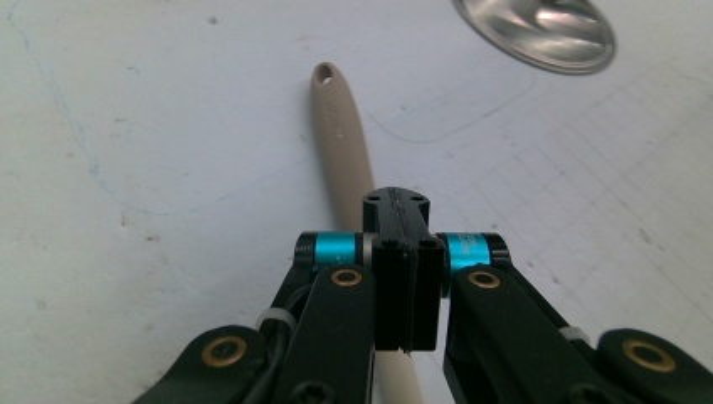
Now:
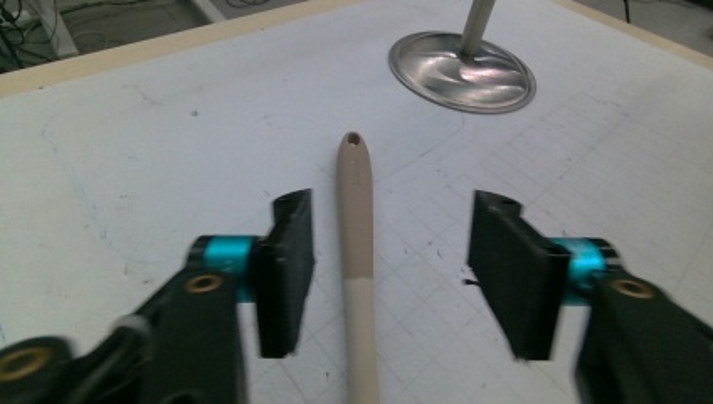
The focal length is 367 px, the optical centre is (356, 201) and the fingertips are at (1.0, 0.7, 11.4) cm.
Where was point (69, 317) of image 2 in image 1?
[49, 276]
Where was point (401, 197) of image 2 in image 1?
[462, 164]
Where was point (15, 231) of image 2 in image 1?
out of view
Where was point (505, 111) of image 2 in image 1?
[581, 73]
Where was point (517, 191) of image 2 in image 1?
[591, 173]
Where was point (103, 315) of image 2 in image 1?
[94, 278]
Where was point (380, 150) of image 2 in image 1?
[439, 102]
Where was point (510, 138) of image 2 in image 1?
[585, 108]
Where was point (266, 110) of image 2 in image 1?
[303, 29]
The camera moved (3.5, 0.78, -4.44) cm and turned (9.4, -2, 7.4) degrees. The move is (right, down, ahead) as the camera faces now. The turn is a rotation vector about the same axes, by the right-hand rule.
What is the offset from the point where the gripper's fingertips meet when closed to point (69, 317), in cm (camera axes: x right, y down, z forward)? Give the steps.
Same point in image 1: (49, 276)
Lens distortion: small
Without the rotation = (49, 276) rotated by (-9.4, 2, -7.4) degrees = (70, 378)
Shift in y = 378 - 317 = 61 px
Pixels from centre = 378 - 201 = 177 px
Depth = (focal length * move down - pixels from centre * move ahead) / shift = (367 * 0.78 - 177 * (-4.44)) / 61 = (286.26 - (-785.88)) / 61 = 1072.14 / 61 = 17.6 cm
Right of the camera ≈ -14.0 cm
Down from the camera ≈ 5.6 cm
Offset = (right, down, depth) - fingertips = (-14.0, 5.6, 17.6) - (1.0, 0.7, 11.4) = (-15.0, 4.9, 6.2) cm
Between the fingers? no
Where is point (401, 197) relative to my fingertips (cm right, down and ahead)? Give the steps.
Same point in image 1: (462, 164)
Lens distortion: small
Without the rotation = (462, 164) rotated by (-9.4, 2, -7.4) degrees = (474, 210)
Shift in x = 474 - 401 = 73 px
Pixels from centre = 474 - 356 = 118 px
Depth = (focal length * move right - pixels from centre * move ahead) / shift = (367 * 3.5 - 118 * (-4.44)) / 73 = (1284.5 - (-523.92)) / 73 = 1808.42 / 73 = 24.8 cm
Right of the camera = (x - centre x) * depth / focal length = (401 - 356) * 24.8 / 367 = 3.0 cm
Down from the camera = (y - centre y) * depth / focal length = (197 - 201) * 24.8 / 367 = -0.3 cm
Offset = (right, down, depth) - fingertips = (3.0, -0.3, 24.8) - (1.0, 0.7, 11.4) = (2.0, -1.0, 13.4) cm
Between the fingers? no
